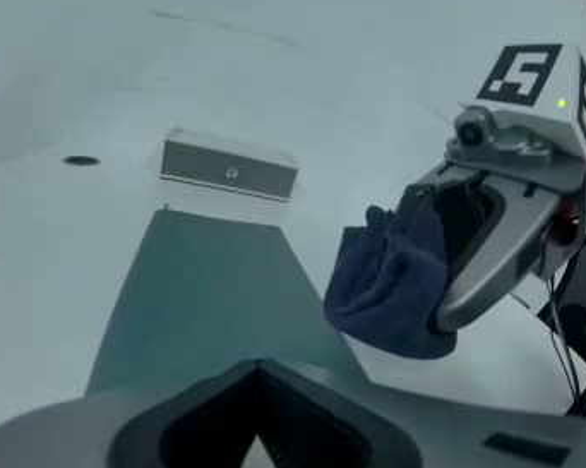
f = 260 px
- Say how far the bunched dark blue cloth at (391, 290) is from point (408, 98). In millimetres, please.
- around 720 millimetres
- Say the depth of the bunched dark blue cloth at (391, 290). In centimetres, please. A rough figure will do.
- around 12 centimetres
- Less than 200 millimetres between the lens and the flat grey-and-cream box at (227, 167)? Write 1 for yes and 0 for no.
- 0
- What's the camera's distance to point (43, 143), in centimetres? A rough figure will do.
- around 41 centimetres
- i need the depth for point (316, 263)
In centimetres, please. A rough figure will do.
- around 31 centimetres
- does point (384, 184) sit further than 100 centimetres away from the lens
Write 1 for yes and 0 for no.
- 0
